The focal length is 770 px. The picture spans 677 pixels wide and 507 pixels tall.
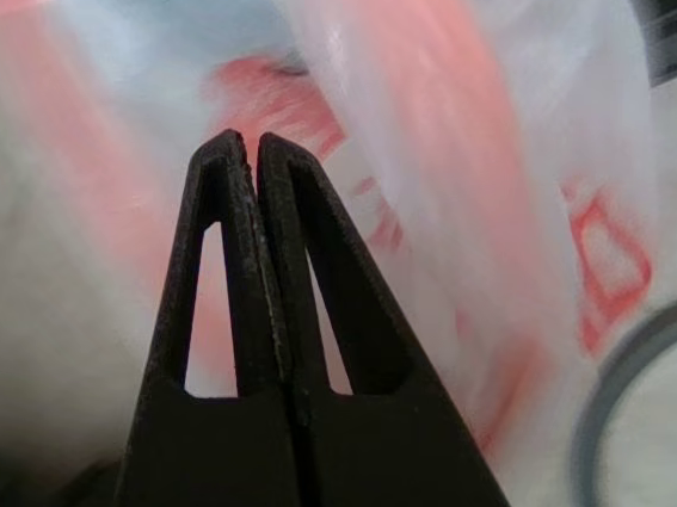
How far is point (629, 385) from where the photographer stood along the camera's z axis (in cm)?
46.4

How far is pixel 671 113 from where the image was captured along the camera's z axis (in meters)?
0.426

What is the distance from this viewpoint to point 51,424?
1.838 ft

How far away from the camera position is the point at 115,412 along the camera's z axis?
1.776ft
